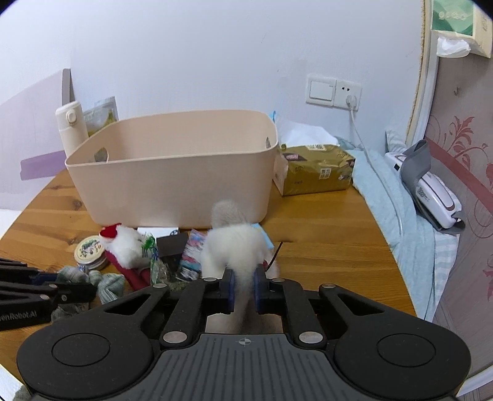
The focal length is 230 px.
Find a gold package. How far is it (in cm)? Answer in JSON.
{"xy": [317, 170], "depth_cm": 35.1}
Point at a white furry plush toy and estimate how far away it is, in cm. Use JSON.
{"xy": [234, 247], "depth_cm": 13.0}
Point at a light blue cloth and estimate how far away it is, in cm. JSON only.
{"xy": [397, 196], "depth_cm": 38.5}
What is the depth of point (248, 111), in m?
0.380
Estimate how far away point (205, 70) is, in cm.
55.5
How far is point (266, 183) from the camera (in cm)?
27.0
